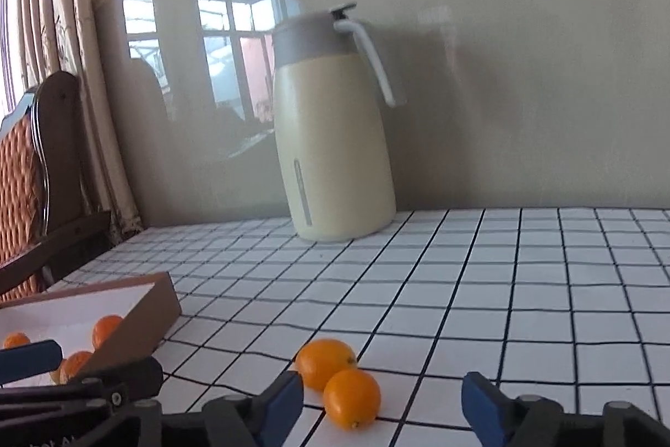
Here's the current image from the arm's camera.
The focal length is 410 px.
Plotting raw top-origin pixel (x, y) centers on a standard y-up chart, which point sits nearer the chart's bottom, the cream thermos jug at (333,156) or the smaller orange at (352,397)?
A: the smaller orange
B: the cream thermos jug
B
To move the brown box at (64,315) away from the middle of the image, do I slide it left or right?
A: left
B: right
A
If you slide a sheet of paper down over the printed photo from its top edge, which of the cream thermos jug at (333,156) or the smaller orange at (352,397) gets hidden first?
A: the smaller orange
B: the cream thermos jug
B
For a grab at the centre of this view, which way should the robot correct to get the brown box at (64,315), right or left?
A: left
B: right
A
